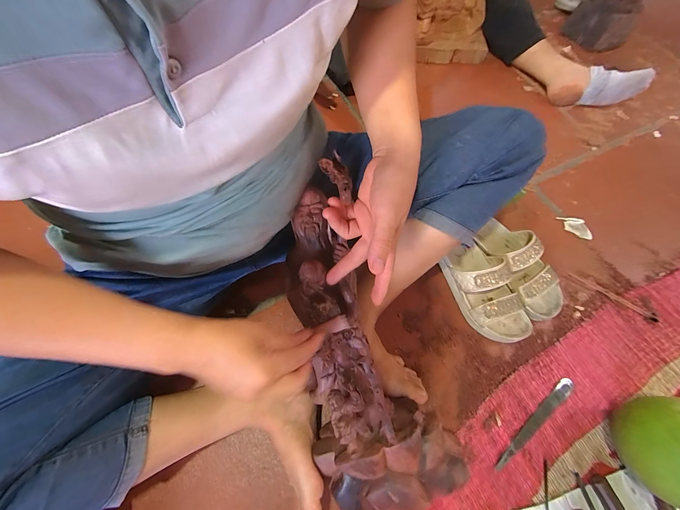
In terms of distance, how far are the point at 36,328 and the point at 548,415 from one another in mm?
620

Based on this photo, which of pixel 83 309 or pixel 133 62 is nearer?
pixel 133 62

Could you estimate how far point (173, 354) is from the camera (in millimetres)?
245

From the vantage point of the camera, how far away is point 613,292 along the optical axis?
547 millimetres

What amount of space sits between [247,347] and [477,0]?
3.459 feet

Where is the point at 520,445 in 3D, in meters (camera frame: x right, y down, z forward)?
(0.270, 0.284, 0.434)

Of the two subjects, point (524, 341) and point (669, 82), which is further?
point (669, 82)

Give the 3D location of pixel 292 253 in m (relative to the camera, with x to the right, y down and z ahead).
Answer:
(-0.061, -0.002, 0.373)

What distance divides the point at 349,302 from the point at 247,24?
268 millimetres

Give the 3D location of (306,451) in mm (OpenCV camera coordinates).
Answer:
(-43, 252, 373)

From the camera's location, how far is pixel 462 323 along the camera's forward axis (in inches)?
20.44

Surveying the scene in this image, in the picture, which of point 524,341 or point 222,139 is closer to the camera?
point 222,139

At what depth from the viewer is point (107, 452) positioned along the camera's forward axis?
0.942 feet

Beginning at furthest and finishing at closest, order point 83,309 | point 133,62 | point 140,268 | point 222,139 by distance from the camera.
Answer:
point 140,268 → point 83,309 → point 222,139 → point 133,62

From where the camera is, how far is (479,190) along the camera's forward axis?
376mm

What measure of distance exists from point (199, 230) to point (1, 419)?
236 millimetres

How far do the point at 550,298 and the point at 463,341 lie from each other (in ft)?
0.568

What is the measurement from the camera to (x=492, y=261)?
0.530 meters

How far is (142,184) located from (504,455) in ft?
1.832

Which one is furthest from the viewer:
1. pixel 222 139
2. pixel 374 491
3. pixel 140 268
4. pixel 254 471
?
pixel 254 471

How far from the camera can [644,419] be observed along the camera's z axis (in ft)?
1.294

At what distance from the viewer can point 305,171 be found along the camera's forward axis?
0.333m

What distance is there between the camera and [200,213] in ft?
0.897
